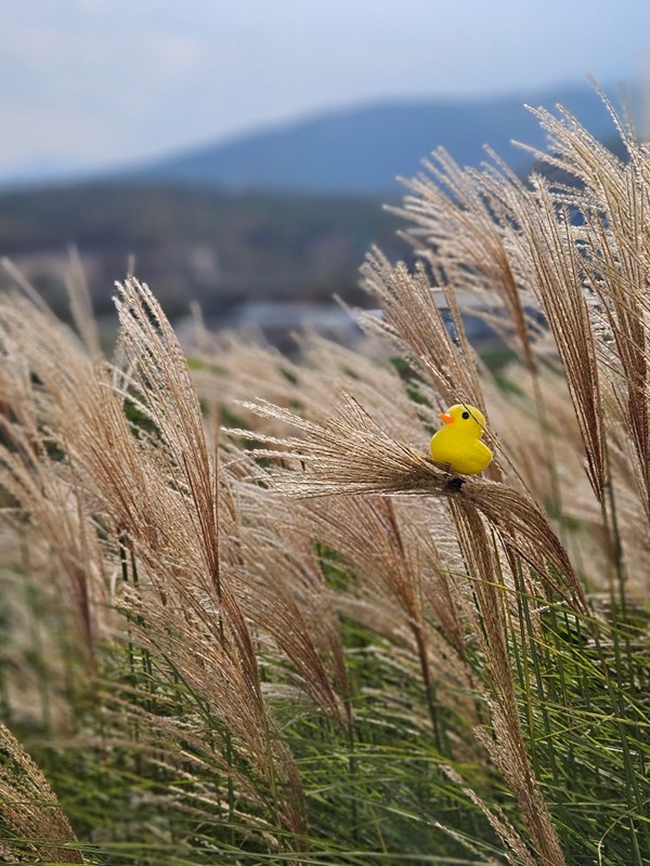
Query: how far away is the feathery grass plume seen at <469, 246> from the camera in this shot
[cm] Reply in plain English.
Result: Around 135.9 cm.
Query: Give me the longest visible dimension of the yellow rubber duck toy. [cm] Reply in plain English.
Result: About 4.7 cm, I think.
